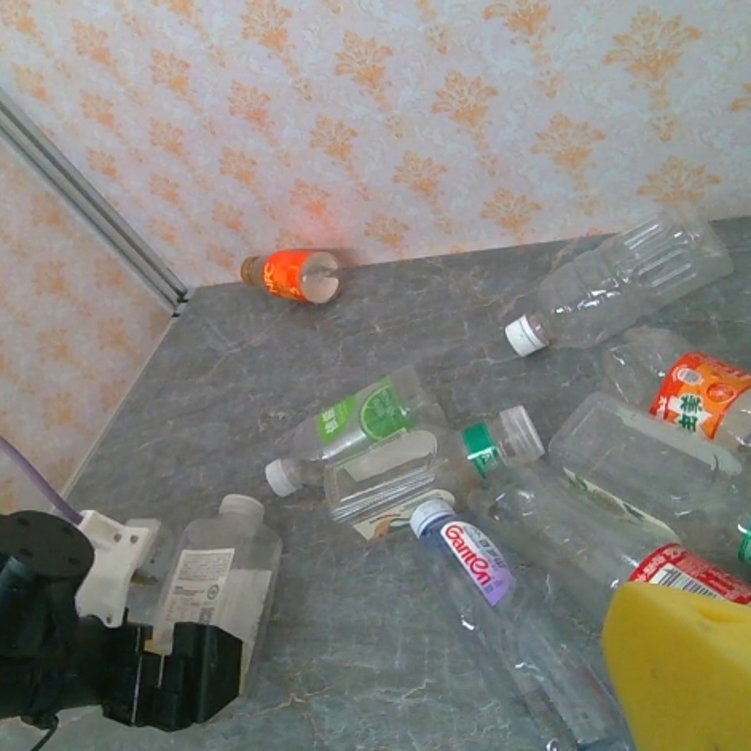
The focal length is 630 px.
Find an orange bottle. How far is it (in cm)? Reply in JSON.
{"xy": [295, 275], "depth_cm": 70.3}
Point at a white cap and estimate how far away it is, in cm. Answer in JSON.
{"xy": [525, 335], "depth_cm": 50.9}
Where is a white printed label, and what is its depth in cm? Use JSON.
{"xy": [214, 581], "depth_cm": 48.9}
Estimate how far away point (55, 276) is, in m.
0.878
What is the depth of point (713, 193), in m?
0.498
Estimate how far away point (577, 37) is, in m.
0.449
